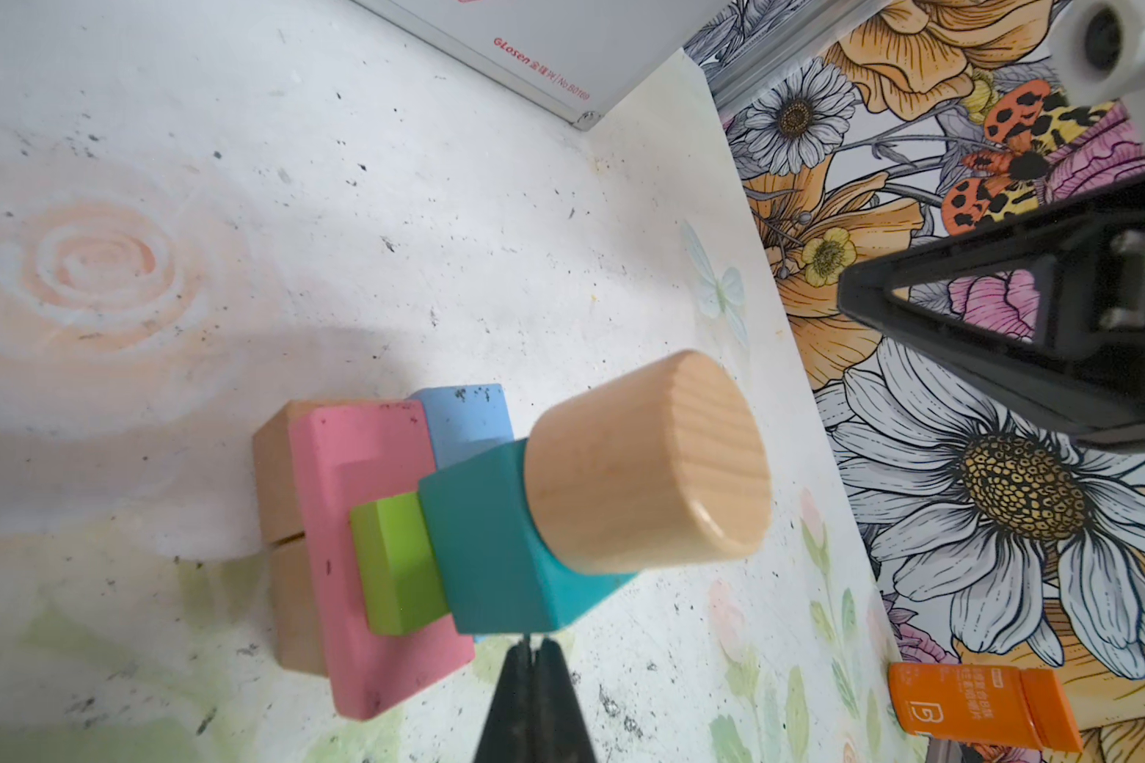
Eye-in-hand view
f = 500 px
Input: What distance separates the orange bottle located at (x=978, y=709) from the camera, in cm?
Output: Roughly 38.5 centimetres.
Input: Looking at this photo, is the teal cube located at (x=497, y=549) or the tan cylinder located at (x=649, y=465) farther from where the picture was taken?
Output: The farther one is the teal cube.
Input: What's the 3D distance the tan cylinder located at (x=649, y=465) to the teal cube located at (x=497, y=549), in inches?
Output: Around 1.4 inches.
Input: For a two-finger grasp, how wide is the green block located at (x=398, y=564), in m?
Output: Roughly 0.015 metres.
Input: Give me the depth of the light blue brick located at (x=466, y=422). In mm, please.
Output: Roughly 134 millimetres from the viewpoint.
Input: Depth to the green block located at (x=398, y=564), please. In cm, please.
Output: Approximately 9.6 centimetres.
